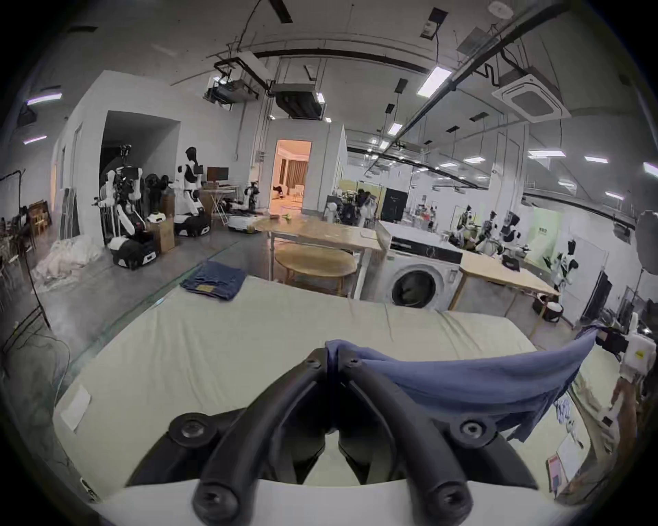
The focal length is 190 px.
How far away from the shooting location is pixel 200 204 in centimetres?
286.8

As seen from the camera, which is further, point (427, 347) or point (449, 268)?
point (449, 268)

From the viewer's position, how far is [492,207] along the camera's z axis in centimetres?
470.4

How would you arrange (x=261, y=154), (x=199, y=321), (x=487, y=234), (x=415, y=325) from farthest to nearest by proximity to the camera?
(x=261, y=154), (x=487, y=234), (x=415, y=325), (x=199, y=321)

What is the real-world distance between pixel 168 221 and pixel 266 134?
4598 mm

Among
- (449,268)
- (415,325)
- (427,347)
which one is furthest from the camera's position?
(449,268)

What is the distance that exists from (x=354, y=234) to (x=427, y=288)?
71.8 cm

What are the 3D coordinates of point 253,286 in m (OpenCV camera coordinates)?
(-0.364, 0.111, 0.885)

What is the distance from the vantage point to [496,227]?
3.88m

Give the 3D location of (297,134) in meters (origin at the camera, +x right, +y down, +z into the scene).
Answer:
(-0.981, -4.021, 5.156)

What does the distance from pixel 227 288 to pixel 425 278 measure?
126.3 cm

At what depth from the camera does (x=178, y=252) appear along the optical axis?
2.24 metres

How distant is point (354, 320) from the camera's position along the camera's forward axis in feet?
2.60

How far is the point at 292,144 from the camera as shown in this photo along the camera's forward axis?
5764 millimetres

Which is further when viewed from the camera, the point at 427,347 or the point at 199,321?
the point at 427,347

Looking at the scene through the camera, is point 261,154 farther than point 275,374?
Yes

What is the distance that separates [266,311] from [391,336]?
50.6cm

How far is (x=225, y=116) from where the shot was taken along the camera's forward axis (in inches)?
156.91

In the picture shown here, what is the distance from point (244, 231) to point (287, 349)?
341.4 centimetres

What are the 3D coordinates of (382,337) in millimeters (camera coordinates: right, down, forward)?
(209, 290, 713)

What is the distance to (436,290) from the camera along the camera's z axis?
1.32 m

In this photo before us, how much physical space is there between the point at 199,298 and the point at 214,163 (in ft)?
17.07

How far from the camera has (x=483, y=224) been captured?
4248 millimetres
